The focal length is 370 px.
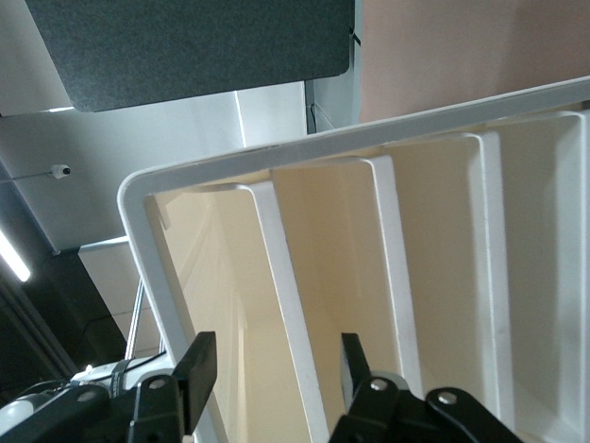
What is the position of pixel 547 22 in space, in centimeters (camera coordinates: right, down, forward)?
(18.3, -14.4, 26.2)

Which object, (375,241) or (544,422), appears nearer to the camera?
(375,241)

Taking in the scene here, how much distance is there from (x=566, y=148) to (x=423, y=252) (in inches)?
4.38

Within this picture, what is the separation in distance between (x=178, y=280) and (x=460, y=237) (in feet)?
0.583

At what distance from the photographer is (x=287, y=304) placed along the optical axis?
0.637 ft

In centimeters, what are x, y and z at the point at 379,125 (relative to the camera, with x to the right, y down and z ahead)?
(4.4, -4.9, 18.7)

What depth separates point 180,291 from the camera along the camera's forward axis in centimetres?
20.2

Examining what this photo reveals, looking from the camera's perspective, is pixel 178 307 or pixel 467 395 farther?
pixel 178 307

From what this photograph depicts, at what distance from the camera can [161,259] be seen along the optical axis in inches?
7.49

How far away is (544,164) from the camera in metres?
0.236

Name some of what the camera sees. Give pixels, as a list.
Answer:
- uppermost drawer [235,306]

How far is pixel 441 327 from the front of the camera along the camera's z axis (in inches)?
9.98

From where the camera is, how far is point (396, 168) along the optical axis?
0.696 ft

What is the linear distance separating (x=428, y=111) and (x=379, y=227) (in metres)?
0.068

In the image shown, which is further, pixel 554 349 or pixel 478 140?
pixel 554 349

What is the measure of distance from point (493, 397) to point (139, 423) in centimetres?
25.4

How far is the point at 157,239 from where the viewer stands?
0.620 feet

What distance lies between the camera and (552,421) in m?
0.289
